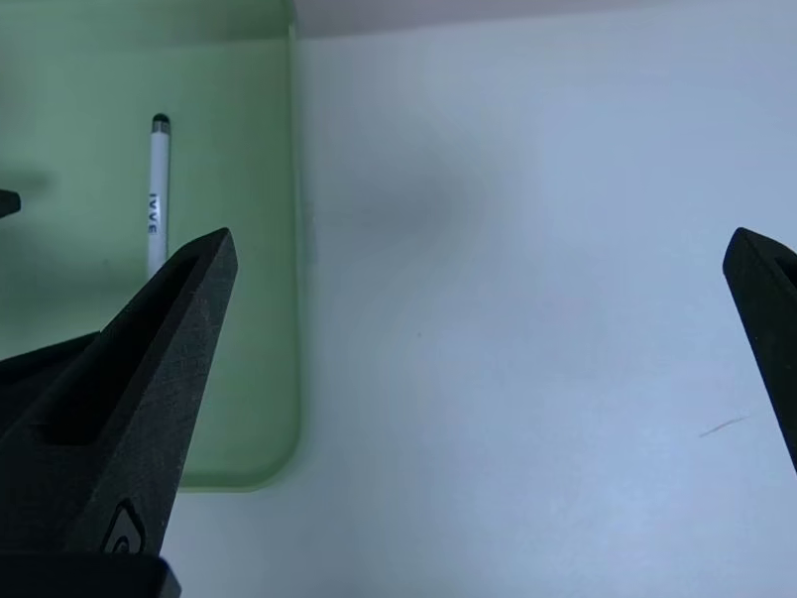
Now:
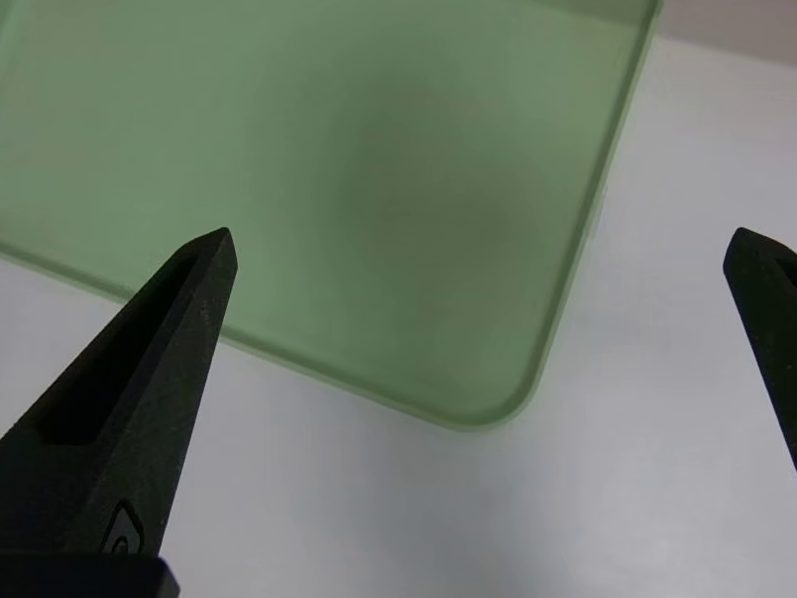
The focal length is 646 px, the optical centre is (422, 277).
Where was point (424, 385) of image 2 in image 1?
[208, 457]
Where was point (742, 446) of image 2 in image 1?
[512, 402]
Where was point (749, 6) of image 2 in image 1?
out of view
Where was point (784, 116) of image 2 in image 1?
[448, 76]
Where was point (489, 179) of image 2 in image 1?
[197, 236]
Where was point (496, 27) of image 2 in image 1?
[152, 82]
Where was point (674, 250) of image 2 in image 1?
[391, 242]
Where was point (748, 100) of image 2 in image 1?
[411, 72]
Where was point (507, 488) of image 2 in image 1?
[318, 523]
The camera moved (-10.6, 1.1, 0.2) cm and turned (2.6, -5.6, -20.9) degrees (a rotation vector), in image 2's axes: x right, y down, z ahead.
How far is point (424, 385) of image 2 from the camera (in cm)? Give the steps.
In image 1: (208, 457)
Lens distortion: small
With the camera's turn undone = (208, 457) rotated by (-2.6, 5.6, 20.9) degrees = (219, 407)
Parallax in x = 219 − 424 = -205 px
Pixels from centre = 219 − 422 = -203 px
Depth = (focal length × move right − pixels from centre × move ahead) / parallax = (646 × (-10.6) − (-203) × 0.2) / (-205) = (-6847.6 − (-40.6)) / (-205) = -6807 / (-205) = 33.2 cm
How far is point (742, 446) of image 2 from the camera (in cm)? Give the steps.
In image 1: (512, 402)
Lens distortion: small
With the camera's turn undone = (512, 402) rotated by (-2.6, 5.6, 20.9) degrees = (520, 470)
Parallax in x = 520 − 742 = -222 px
Pixels from centre = 520 − 422 = 98 px
Depth = (focal length × move right − pixels from centre × move ahead) / parallax = (646 × (-10.6) − 98 × 0.2) / (-222) = (-6847.6 − 19.6) / (-222) = -6867.2 / (-222) = 30.9 cm
